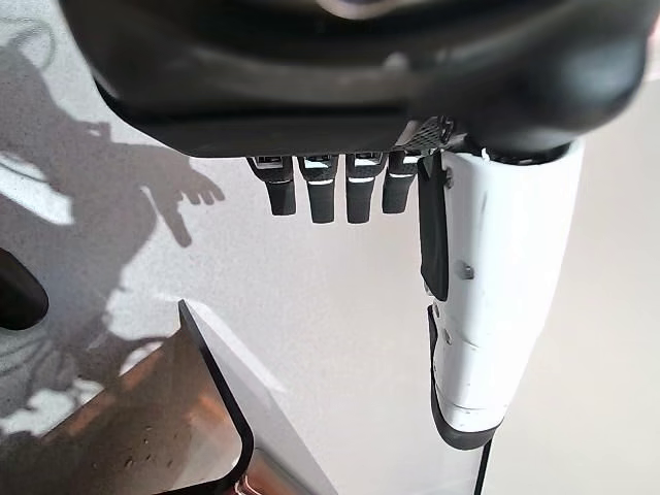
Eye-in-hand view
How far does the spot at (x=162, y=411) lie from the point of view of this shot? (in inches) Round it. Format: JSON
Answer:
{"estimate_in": 21}
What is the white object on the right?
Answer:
It looks like a white robot arm segment with black parts and a cable.
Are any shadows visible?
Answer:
Yes, on the left.
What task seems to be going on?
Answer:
No clear task is visible; the robot's hand is just held over a pale surface, not visibly holding anything.
